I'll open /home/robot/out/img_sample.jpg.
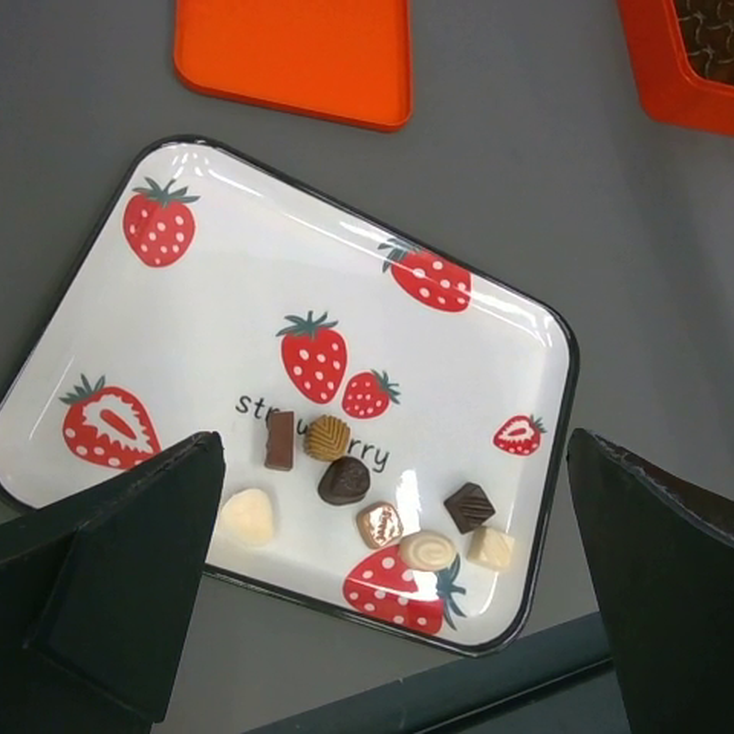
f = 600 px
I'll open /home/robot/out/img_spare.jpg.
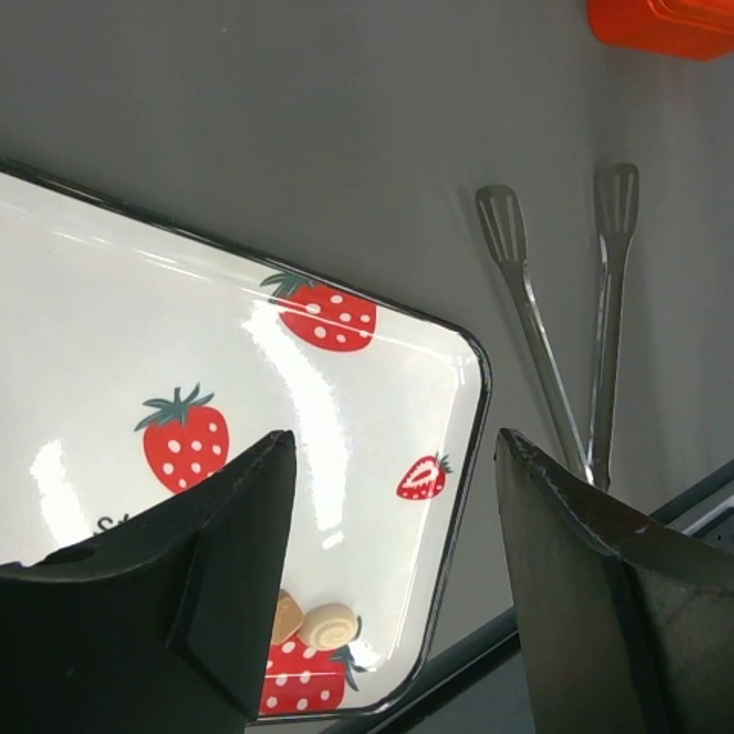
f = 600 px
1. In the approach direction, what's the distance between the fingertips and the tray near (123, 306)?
around 5.5in
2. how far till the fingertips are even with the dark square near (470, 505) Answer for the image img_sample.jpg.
around 4.3in
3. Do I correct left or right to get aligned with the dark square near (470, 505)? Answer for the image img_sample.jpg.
right
